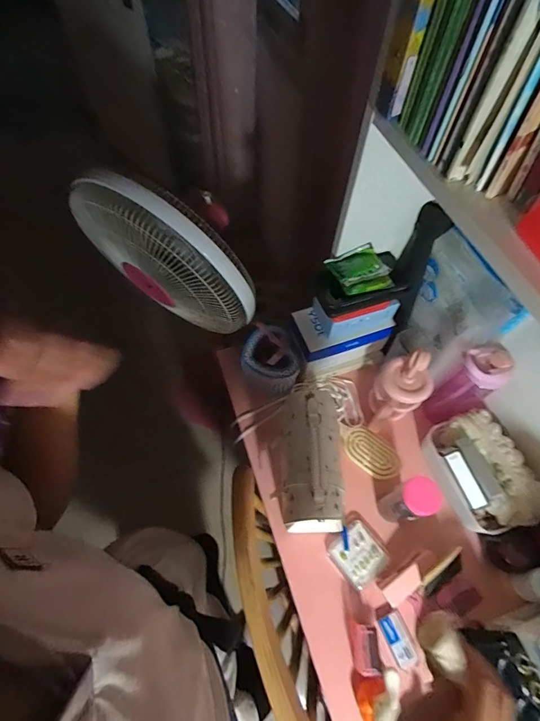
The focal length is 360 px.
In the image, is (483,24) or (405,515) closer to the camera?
(483,24)

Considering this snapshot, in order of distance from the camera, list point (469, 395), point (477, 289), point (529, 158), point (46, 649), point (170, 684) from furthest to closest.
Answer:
point (469, 395)
point (477, 289)
point (529, 158)
point (170, 684)
point (46, 649)

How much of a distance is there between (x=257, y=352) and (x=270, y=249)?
1.08 m

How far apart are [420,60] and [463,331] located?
0.39 m

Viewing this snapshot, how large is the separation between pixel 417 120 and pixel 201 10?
5.006ft

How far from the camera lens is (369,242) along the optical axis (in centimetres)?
62.8

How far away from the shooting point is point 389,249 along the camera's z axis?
661 mm

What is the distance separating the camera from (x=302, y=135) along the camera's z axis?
4.268 ft

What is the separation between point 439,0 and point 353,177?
0.661ft

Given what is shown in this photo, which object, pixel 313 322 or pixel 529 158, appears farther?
pixel 313 322

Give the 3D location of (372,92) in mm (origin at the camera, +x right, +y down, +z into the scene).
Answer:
(120, -312, 424)

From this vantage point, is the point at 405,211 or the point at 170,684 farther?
the point at 405,211

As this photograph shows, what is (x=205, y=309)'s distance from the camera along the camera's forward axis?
28.51 inches

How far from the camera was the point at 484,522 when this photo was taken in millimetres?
637

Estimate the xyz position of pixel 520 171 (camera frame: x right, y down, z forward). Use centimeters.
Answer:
(22.9, -17.3, 33.2)

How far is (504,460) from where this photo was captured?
0.61 meters

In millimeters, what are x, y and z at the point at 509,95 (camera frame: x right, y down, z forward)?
(194, -216, 295)

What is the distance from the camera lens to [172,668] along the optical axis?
10.77 inches

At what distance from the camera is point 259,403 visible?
2.550ft

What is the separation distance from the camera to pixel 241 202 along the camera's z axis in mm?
1602

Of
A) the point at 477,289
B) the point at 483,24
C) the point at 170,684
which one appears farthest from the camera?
the point at 477,289

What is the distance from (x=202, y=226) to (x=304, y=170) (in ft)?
3.36

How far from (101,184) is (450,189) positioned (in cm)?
50.8
